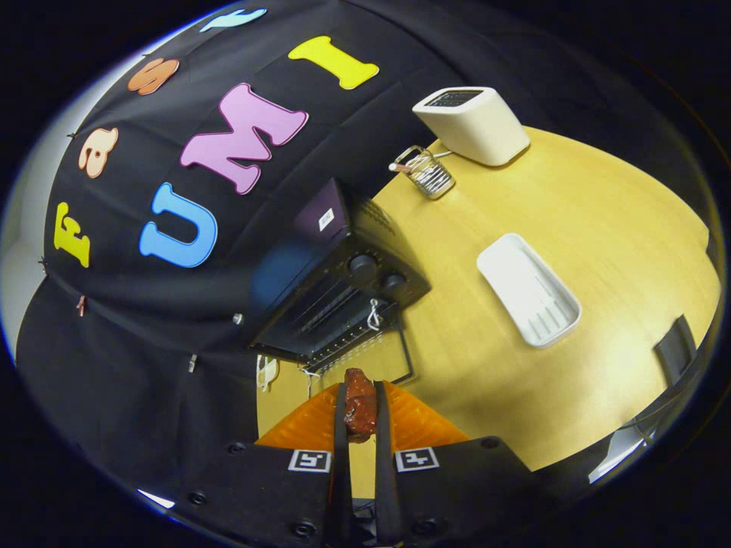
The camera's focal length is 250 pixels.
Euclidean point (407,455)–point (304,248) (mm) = 344
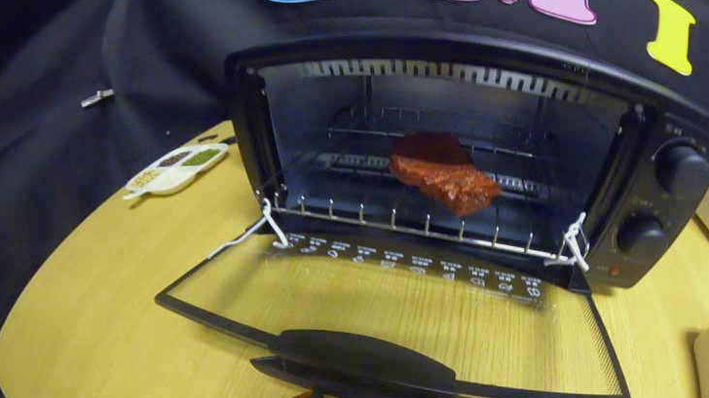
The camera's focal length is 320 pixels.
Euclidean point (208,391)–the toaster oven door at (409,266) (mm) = 187
